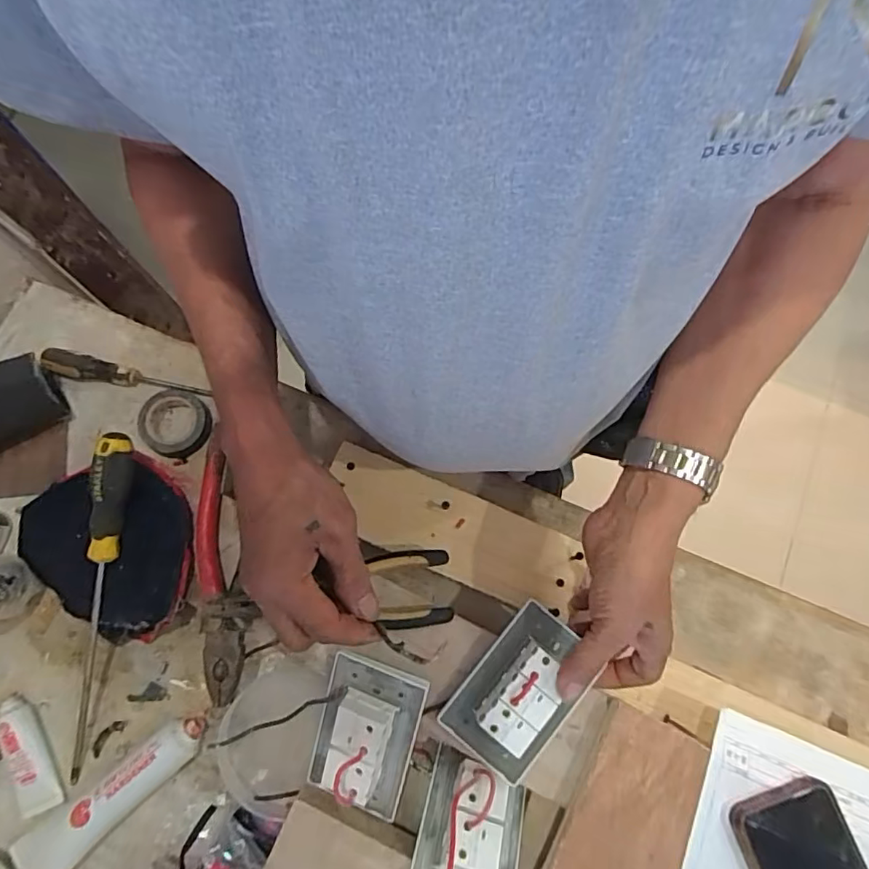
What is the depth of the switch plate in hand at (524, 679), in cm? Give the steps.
Edges: (574, 631), (475, 758)
Actual span across the line of sight ≈ 12.4 cm
Span in pixels = √((574 - 475)² + (758 - 631)²) = 161 px
Focal length ≈ 540 px
Distance from the camera = focal length × actual span / span in pixels = 540 × 12.4 / 161 = 41.6 cm
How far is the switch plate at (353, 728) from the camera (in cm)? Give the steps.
Edges: (385, 664), (348, 803)
Actual span across the line of sight ≈ 11.0 cm
Span in pixels = √((385 - 348)² + (803 - 664)²) = 144 px
Distance from the camera = focal length × actual span / span in pixels = 540 × 11.0 / 144 = 41.2 cm
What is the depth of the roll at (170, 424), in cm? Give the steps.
Edges: (136, 424), (213, 424)
Actual span across the line of sight ≈ 7.5 cm
Span in pixels = 213 - 136 = 77 px
Distance from the camera = focal length × actual span / span in pixels = 540 × 7.5 / 77 = 52.6 cm
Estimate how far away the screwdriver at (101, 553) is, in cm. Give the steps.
Edges: (101, 434), (77, 782)
Actual span across the line of sight ≈ 29.2 cm
Span in pixels = √((101 - 77)² + (782 - 434)²) = 349 px
Distance from the camera = focal length × actual span / span in pixels = 540 × 29.2 / 349 = 45.2 cm
